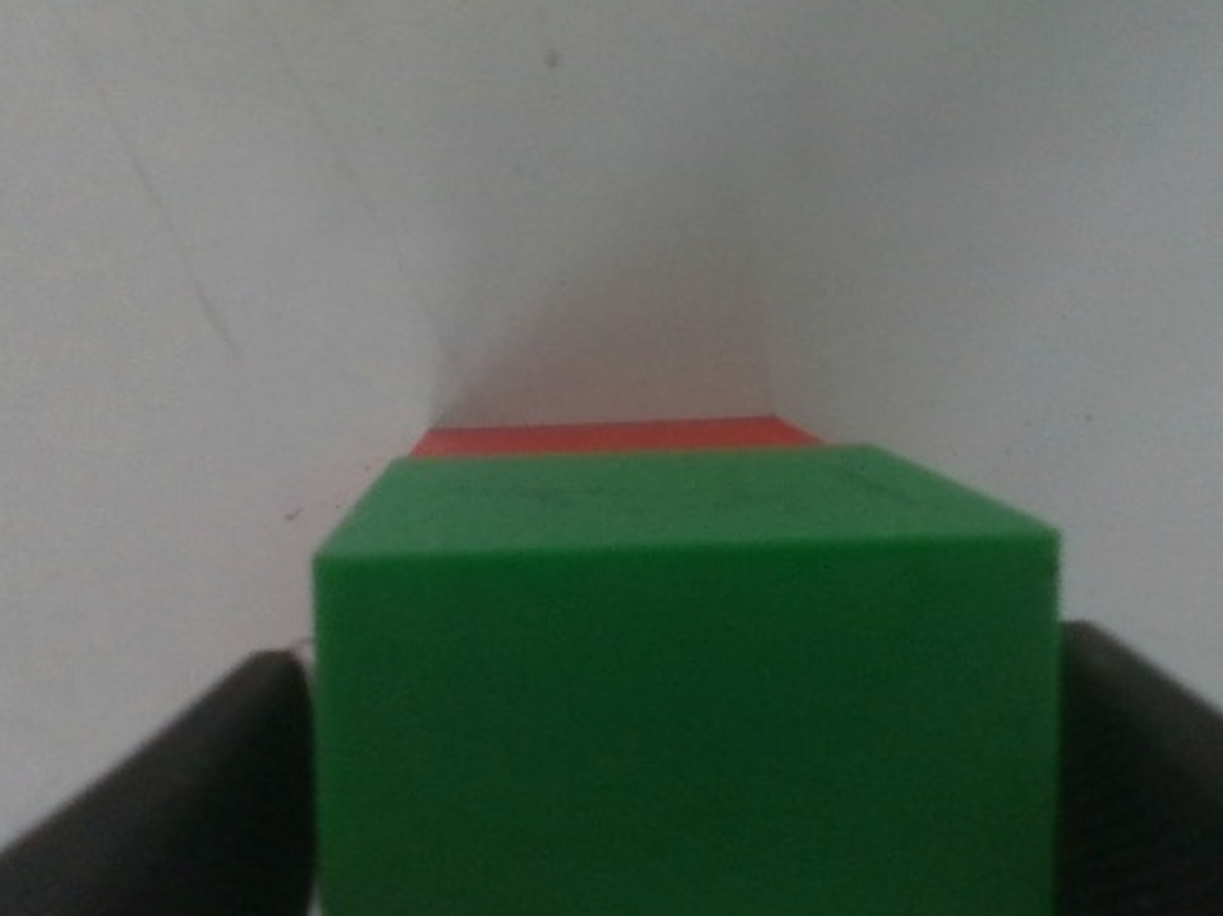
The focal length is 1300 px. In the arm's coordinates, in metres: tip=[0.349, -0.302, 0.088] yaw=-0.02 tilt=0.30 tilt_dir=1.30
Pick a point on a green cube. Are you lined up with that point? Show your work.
Green cube: pixel (690, 673)
Where the gripper would land: (689, 718)
Error right in the picture ≈ -0.002 m
Error up in the picture ≈ 0.014 m
Picture right, in the arm's axes = (cos(yaw), sin(yaw)) = (cos(-0.02), sin(-0.02)) = (1.000, -0.020)
Picture up, in the arm's axes = (-sin(yaw), cos(yaw)) = (0.020, 1.000)
Move = error right * picture right + error up * picture up = -0.002 * (1.000, -0.020) + 0.014 * (0.020, 1.000) = (-0.002, 0.014) m
New position = tip + move = (0.349, -0.302) + (-0.002, 0.014) = (0.347, -0.288) m
Distance to move = sqrt((-0.002)^2 + 0.014^2) = 0.014 m
Lined up (within 0.02 m)? 0.014 < 0.02, so yes
